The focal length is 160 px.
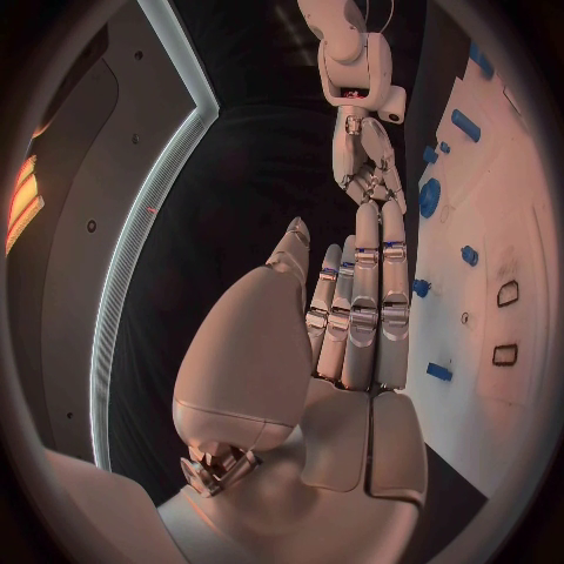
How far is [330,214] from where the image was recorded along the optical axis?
681 mm

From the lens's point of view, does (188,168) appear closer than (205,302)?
No

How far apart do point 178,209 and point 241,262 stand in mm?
659

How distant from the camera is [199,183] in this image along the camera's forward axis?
916 mm

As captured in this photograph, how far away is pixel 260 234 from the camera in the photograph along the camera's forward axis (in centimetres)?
73.3

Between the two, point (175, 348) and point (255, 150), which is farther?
point (255, 150)

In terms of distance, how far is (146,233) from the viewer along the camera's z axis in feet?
3.097

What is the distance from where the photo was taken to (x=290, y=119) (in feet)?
2.833

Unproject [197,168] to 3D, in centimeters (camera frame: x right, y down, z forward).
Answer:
(-64.2, -68.2, 96.2)

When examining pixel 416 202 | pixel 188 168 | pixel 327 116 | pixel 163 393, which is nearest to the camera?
pixel 416 202

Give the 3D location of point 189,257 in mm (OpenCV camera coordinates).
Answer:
(-534, -119, 801)

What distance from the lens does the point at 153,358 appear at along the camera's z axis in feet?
2.371

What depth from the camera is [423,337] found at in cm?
16.9

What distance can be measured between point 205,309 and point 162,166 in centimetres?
101.6

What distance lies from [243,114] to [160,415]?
176.8cm

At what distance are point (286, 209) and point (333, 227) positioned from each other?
0.230 meters

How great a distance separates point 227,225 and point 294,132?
0.626 m

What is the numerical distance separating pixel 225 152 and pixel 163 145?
1.773 ft

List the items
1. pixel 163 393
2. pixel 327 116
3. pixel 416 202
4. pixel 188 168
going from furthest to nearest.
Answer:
pixel 188 168, pixel 327 116, pixel 163 393, pixel 416 202

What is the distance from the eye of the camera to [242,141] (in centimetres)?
91.2

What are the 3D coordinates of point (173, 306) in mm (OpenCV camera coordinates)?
(-624, 97, 764)

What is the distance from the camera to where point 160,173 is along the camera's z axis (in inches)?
35.41
